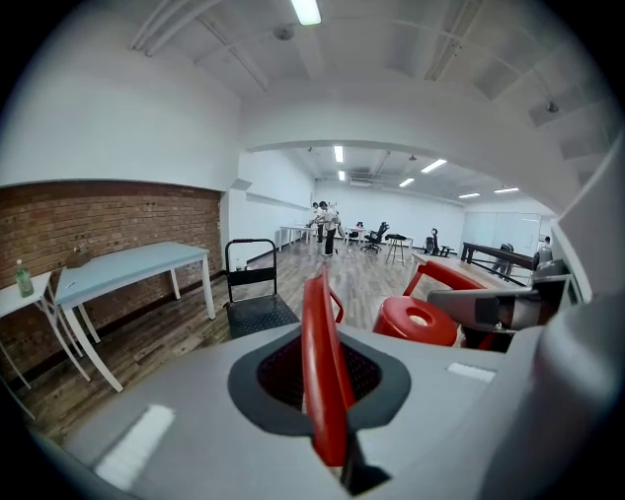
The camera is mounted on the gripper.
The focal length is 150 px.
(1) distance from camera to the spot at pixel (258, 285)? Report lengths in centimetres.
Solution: From where the picture was taken, the spot at pixel (258, 285) is about 210.8 centimetres away.
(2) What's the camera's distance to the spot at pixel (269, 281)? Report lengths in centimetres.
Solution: The camera sees the spot at pixel (269, 281) at a depth of 226.8 centimetres.
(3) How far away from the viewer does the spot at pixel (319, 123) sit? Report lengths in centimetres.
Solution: In camera coordinates, the spot at pixel (319, 123) has a depth of 158.5 centimetres.
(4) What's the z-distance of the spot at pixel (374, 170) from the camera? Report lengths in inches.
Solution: Measured from the camera, the spot at pixel (374, 170) is 213.7 inches away.
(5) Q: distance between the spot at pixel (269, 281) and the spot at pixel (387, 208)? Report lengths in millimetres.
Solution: The straight-line distance between the spot at pixel (269, 281) and the spot at pixel (387, 208) is 6075 millimetres.
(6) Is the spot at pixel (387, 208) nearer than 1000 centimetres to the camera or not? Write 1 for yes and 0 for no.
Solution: 1
